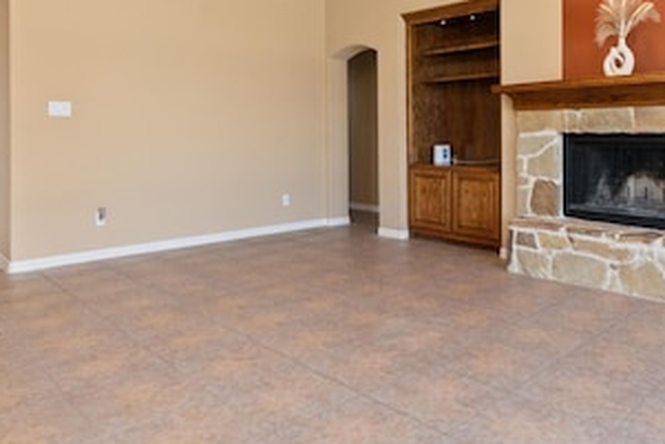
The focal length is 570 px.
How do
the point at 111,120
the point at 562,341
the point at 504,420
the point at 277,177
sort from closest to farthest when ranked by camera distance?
the point at 504,420
the point at 562,341
the point at 111,120
the point at 277,177

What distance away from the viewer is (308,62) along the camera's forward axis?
7.14m

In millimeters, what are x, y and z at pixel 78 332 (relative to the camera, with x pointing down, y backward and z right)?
(650, -3873, -1542)

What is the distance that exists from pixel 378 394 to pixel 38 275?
3.80 meters

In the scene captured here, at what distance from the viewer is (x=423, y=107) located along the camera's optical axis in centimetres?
646

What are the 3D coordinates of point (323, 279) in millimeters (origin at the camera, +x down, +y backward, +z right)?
(449, -4906, -30)

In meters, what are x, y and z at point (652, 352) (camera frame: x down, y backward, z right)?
(0.72, -3.10, 1.82)

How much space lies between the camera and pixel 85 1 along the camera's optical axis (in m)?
5.50

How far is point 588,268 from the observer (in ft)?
14.2

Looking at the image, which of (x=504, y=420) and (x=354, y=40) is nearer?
(x=504, y=420)

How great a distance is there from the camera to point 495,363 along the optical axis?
3.07m

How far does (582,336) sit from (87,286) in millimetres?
3820

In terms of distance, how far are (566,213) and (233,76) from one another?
4003mm

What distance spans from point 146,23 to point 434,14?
9.94 ft

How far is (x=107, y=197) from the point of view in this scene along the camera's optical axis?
5.94 meters

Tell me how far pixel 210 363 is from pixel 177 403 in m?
0.44

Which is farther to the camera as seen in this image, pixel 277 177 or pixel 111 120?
pixel 277 177

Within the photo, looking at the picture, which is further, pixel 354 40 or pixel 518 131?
pixel 354 40

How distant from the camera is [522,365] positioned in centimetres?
302

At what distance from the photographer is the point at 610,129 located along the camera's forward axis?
4410mm

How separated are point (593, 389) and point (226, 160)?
4.91 meters

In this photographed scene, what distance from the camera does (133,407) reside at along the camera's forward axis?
2.83m

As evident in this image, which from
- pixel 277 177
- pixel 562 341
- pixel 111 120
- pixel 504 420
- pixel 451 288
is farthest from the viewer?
pixel 277 177
